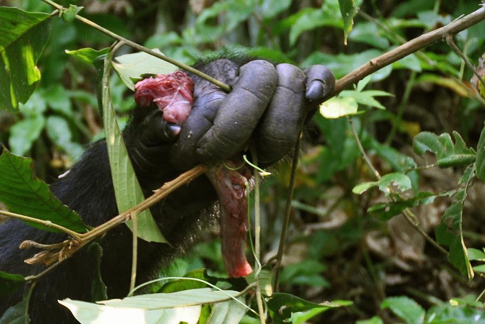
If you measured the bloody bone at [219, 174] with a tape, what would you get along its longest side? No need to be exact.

Measured along its longest side, the bloody bone at [219, 174] is about 6 inches.

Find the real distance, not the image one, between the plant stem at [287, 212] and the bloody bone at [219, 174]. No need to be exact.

The plant stem at [287, 212] and the bloody bone at [219, 174] are 2 inches apart.

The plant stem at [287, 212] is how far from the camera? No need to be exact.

From the look of it, the plant stem at [287, 212] is 29 inches from the camera.

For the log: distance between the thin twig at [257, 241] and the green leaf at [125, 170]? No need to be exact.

The distance separating the thin twig at [257, 241] and the green leaf at [125, 170] is roughly 4 inches.

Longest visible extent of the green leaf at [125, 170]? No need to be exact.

The estimated length of the green leaf at [125, 170] is 5 inches.

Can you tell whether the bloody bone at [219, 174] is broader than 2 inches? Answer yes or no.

no

